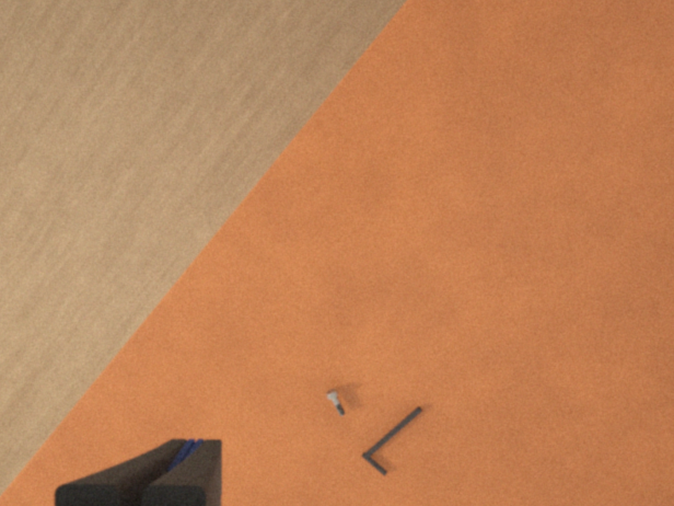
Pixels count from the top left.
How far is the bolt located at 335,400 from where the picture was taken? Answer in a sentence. The bolt located at 335,400 is at a depth of 379 millimetres.
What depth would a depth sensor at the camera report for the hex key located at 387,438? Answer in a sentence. Seen from the camera, the hex key located at 387,438 lies at a depth of 385 millimetres.
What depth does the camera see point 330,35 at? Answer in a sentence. In this image, the depth of point 330,35 is roughly 1099 millimetres.
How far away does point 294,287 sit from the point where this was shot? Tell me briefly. The z-distance from the camera to point 294,287 is 368 millimetres.
